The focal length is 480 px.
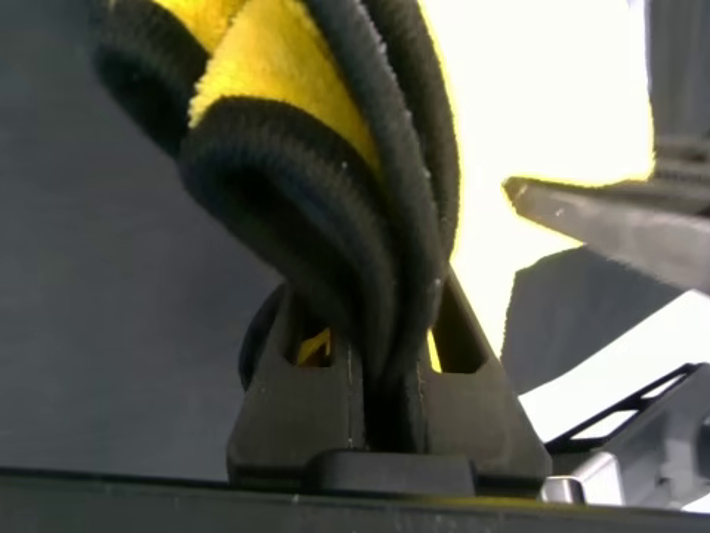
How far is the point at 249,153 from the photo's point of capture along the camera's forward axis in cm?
7.7

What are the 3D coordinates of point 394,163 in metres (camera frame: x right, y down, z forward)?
(0.006, -0.016, 0.077)

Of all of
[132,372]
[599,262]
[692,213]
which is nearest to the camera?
[692,213]

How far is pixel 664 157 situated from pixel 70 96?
22.4cm

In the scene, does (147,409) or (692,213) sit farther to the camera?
(147,409)

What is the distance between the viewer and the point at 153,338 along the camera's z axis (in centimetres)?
23.7

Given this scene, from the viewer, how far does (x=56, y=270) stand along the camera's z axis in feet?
0.671

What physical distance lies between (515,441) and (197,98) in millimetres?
80

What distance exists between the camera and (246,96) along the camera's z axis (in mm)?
80

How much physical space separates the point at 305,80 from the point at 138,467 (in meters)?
0.244

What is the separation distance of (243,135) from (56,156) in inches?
6.51

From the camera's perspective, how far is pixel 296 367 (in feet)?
0.271

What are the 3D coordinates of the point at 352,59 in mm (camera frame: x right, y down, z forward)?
(0, -32, 73)

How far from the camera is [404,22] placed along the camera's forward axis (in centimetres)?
7.3

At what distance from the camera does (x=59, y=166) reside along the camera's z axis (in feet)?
0.645

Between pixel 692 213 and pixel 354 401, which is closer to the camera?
pixel 354 401

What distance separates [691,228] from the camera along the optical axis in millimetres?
134

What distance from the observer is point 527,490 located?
75 mm

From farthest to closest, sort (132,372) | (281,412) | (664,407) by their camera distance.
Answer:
(664,407)
(132,372)
(281,412)

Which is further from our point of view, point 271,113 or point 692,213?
point 692,213

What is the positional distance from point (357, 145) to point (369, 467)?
50mm

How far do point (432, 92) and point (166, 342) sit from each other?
0.210m

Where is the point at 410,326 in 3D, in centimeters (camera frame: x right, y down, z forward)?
(1.0, 1.1, 8.7)
